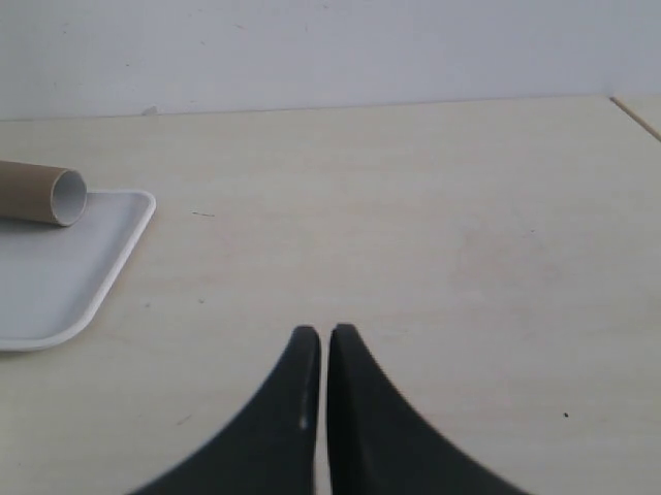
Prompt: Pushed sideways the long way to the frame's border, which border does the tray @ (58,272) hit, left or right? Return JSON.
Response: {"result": "right"}

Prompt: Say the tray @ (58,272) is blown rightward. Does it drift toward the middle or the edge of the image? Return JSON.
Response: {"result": "the middle"}

